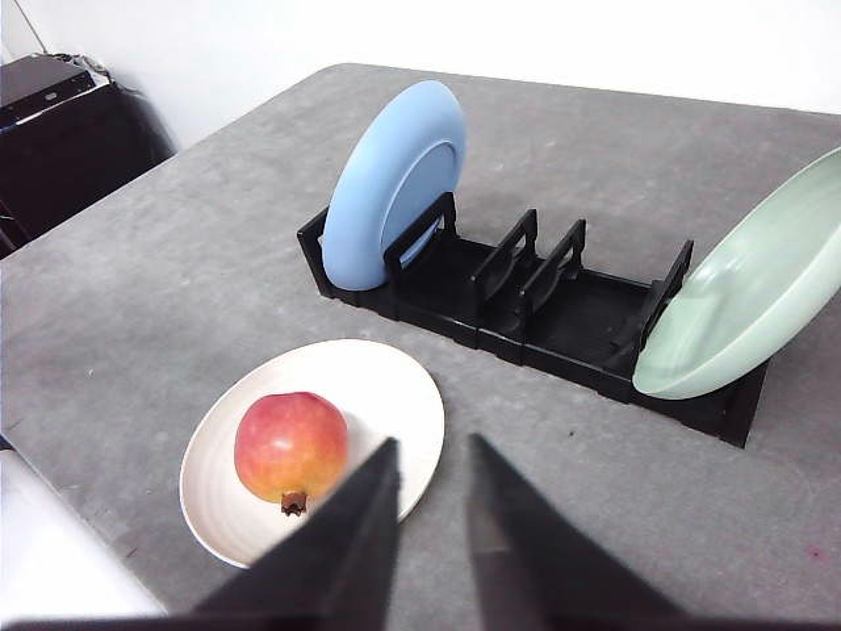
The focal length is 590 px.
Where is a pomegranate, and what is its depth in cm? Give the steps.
Location: (292, 446)
Endpoints: (256, 494), (327, 400)
Span in pixels = √((327 − 256)² + (494 − 400)²) = 118 px
Real span ≈ 7.9 cm
Depth = focal length × real span ÷ span in pixels = 590 × 7.9 ÷ 118 = 39.5 cm
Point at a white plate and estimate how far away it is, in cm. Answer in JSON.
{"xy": [383, 396], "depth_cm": 48.3}
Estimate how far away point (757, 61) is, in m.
0.693
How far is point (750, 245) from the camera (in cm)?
44.7
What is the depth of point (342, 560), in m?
0.077
